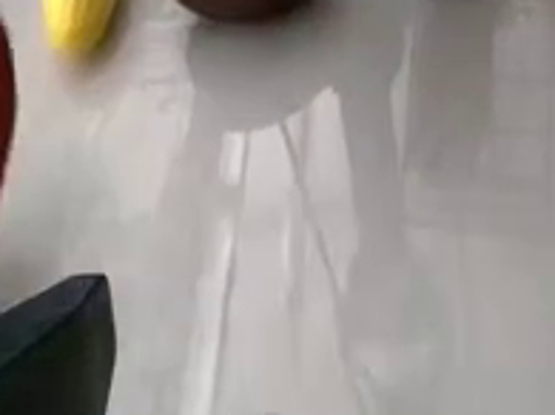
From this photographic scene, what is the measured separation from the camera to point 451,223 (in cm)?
31.3

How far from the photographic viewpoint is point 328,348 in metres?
0.28

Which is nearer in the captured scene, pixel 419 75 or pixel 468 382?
pixel 468 382

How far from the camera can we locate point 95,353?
102mm

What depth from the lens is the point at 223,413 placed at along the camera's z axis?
273 mm

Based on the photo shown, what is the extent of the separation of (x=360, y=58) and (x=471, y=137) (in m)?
0.07

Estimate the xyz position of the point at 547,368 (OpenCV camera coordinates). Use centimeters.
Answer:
(7.8, 4.6, 26.4)

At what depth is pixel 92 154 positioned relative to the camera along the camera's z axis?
37.6 cm

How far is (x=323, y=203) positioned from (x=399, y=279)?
0.155ft

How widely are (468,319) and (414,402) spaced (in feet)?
0.11

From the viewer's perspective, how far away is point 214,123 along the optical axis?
1.239 ft

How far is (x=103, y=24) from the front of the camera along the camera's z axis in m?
0.43

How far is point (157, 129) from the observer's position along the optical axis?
383 millimetres

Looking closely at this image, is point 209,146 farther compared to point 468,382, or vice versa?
point 209,146

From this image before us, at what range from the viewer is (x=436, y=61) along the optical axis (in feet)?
1.26

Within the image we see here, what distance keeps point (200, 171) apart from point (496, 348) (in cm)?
13.8

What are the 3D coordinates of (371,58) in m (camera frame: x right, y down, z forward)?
(0.041, -0.065, 0.395)

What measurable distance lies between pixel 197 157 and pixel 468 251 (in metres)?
0.12

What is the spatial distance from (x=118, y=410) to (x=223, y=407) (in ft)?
0.10

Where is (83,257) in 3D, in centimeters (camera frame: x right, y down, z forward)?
(-6.8, 1.7, 33.2)
